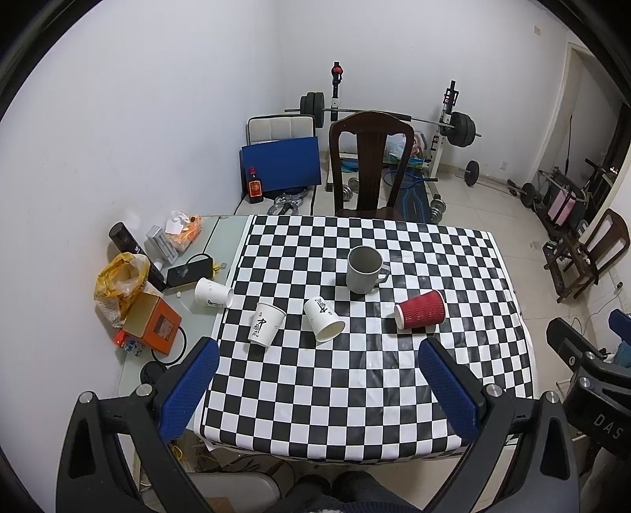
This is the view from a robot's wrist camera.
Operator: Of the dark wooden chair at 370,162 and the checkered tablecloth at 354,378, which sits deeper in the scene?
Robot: The dark wooden chair.
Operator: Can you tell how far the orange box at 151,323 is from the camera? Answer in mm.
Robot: 456 mm.
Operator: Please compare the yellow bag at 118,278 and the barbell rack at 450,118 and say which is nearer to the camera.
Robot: The yellow bag.
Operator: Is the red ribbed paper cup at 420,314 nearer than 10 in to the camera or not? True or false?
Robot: False.
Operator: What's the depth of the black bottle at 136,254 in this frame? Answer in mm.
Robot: 471 mm.
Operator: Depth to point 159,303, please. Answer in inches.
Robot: 19.0 in.
